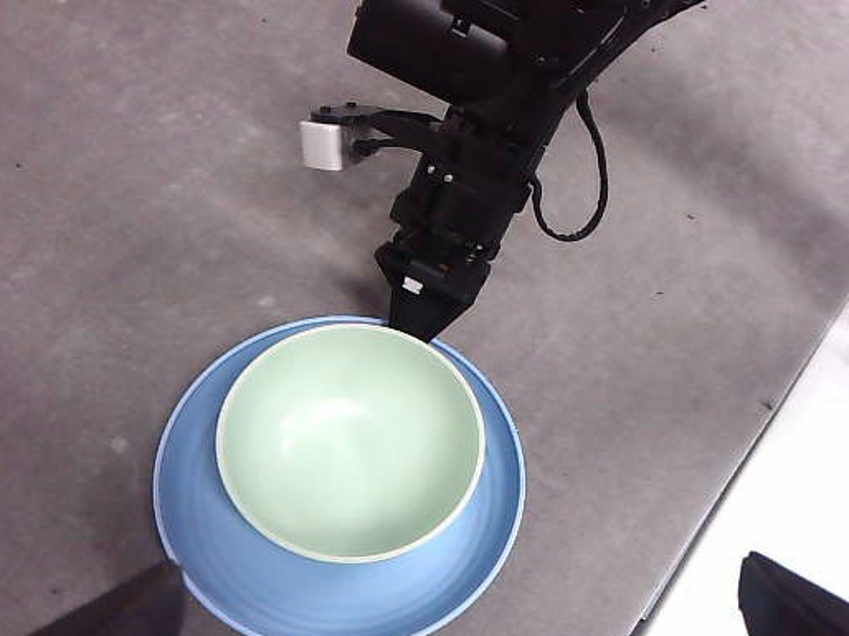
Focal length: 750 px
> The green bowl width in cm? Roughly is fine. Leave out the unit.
14
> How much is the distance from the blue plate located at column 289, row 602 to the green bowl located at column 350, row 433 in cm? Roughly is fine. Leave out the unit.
10
